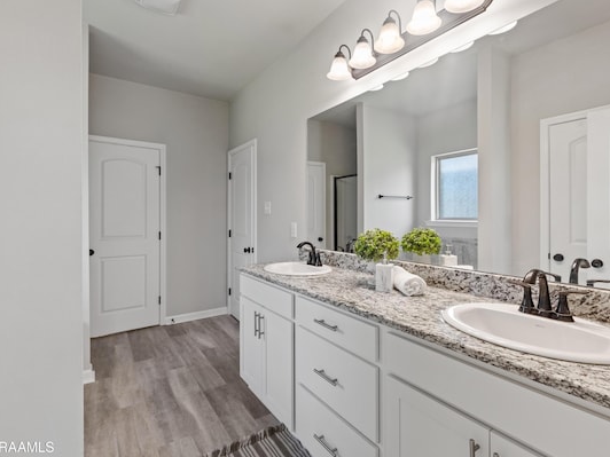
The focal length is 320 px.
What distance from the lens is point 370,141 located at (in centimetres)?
203

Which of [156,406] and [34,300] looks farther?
[156,406]

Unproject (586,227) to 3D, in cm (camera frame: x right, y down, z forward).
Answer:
(101, 0, 111)

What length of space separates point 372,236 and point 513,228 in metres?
0.63

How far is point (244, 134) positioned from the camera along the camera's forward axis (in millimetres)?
3704

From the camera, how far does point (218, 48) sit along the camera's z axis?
2.83m

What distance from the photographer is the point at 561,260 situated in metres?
1.18

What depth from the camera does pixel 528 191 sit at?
1.26 meters

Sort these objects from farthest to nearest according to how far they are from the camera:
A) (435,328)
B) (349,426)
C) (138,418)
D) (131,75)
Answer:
1. (131,75)
2. (138,418)
3. (349,426)
4. (435,328)

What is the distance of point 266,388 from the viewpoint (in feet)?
6.42

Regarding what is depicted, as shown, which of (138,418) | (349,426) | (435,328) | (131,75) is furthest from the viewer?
(131,75)

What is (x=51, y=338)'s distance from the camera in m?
1.02

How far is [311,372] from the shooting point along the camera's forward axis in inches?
60.4

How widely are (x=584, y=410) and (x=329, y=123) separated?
210 centimetres

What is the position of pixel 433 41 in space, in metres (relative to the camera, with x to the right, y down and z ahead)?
(0.65, -0.94, 1.57)

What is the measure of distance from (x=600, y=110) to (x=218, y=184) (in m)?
3.69

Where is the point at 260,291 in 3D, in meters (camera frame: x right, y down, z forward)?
(-0.27, 0.39, 2.01)

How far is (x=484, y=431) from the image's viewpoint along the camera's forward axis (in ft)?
2.66

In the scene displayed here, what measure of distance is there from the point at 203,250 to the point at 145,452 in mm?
2505

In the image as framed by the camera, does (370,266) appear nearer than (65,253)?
No

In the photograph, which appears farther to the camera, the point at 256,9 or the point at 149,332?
the point at 149,332

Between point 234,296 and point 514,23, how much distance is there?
3590 mm

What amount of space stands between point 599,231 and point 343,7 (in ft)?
6.68
